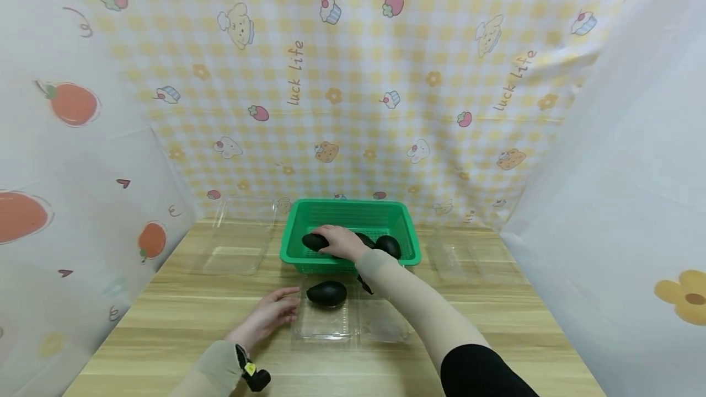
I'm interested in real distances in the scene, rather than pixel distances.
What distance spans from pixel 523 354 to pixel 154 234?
933 mm

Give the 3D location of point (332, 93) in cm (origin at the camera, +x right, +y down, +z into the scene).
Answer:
(-5.6, -26.3, 58.1)

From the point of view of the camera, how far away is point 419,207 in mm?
837

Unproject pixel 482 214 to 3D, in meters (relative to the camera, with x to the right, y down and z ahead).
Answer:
(0.410, 0.061, 0.839)

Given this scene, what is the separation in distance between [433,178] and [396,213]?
0.520ft

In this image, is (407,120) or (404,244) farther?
(404,244)

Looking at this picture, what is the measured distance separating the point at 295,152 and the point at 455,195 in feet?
1.622

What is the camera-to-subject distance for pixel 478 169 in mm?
711

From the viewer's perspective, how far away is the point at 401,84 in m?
0.572

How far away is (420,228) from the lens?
0.882m

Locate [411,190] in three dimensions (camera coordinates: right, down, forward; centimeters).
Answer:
(16.2, -2.5, 77.1)

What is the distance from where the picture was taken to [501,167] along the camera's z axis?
0.702m

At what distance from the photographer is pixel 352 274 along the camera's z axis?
60.9cm

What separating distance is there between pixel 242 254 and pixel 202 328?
0.722ft

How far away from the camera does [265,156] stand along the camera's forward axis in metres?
0.693

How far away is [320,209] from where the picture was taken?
82.2 cm

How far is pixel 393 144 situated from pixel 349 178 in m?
0.172

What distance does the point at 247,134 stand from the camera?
64.9 cm

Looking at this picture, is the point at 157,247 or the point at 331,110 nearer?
the point at 331,110

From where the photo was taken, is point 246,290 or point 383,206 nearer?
point 246,290

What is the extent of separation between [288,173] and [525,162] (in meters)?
0.643
